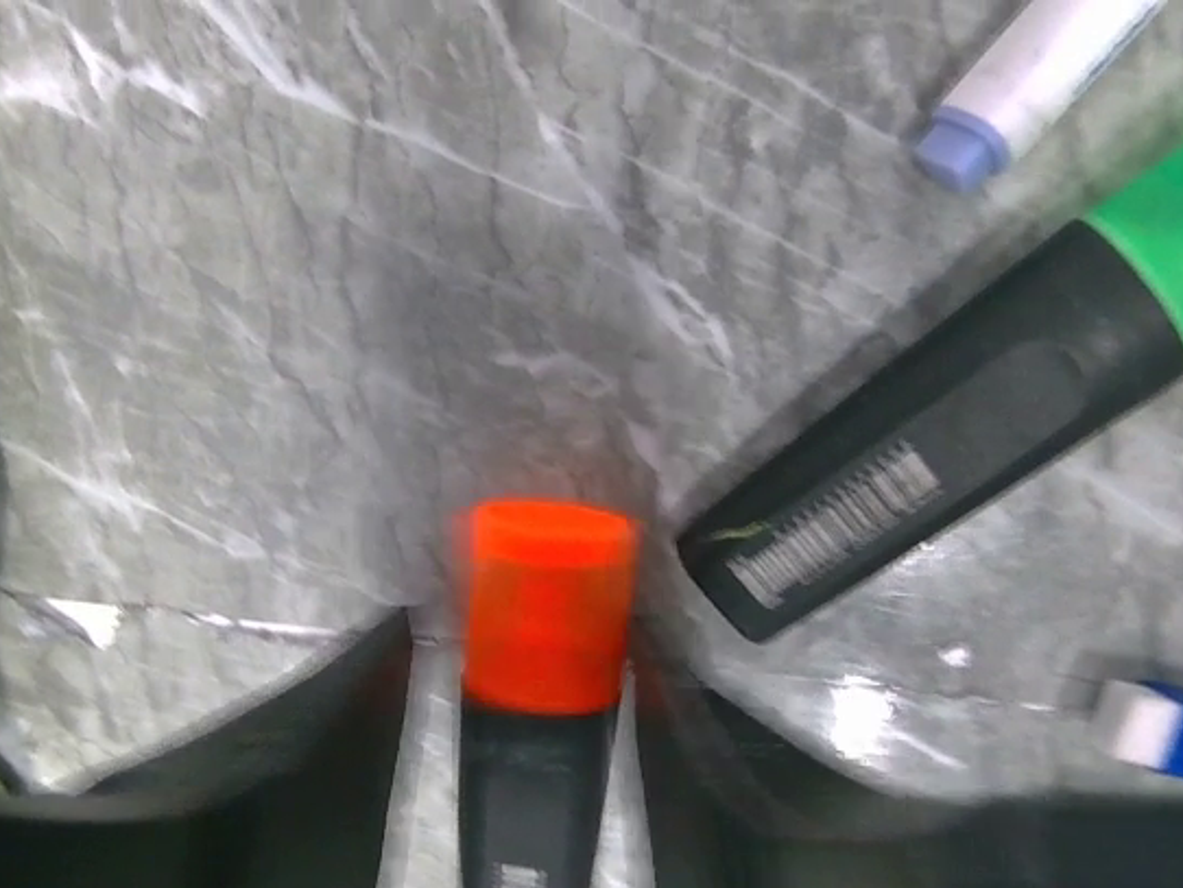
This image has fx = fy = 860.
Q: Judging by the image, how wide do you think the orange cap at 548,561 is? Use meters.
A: 0.026
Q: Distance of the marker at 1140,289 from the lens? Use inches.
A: 4.3
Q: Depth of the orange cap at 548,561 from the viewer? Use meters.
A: 0.131
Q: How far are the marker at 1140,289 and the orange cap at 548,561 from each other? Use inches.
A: 3.5
